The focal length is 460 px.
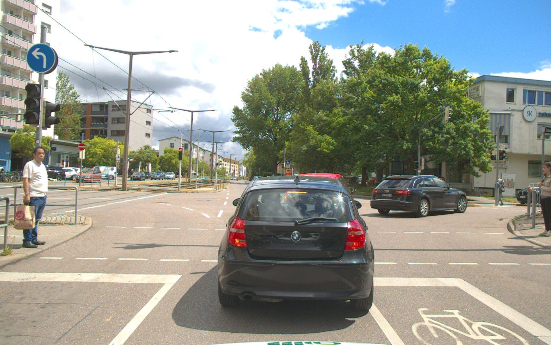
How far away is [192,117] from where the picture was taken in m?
63.3

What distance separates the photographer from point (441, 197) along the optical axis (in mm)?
17437

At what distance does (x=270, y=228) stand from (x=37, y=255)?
17.8 feet

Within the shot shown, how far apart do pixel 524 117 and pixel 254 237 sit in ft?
149

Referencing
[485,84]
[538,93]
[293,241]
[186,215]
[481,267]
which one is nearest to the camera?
[293,241]

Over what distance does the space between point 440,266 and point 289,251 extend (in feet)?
12.9

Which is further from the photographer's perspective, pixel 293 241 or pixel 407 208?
pixel 407 208

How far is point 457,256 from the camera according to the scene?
8417mm

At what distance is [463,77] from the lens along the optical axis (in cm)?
3835

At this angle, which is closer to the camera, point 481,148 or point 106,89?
point 106,89

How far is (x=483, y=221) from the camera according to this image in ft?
48.4

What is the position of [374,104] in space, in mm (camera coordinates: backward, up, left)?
(-41696, 5578, -8512)

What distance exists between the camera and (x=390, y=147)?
3684 centimetres

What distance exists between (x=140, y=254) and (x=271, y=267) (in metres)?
4.40

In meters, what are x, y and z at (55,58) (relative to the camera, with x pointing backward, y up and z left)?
(-9.84, 2.25, 4.77)

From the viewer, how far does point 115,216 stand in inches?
572

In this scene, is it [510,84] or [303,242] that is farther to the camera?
[510,84]

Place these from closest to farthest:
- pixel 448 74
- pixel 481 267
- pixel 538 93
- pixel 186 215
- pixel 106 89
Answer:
1. pixel 481 267
2. pixel 186 215
3. pixel 106 89
4. pixel 448 74
5. pixel 538 93

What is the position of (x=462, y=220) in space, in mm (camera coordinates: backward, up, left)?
(-14990, -1564, -5899)

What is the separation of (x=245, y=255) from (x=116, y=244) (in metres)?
5.46

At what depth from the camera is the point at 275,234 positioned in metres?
4.49

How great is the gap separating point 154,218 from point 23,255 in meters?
6.37

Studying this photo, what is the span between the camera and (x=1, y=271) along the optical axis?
6.75m
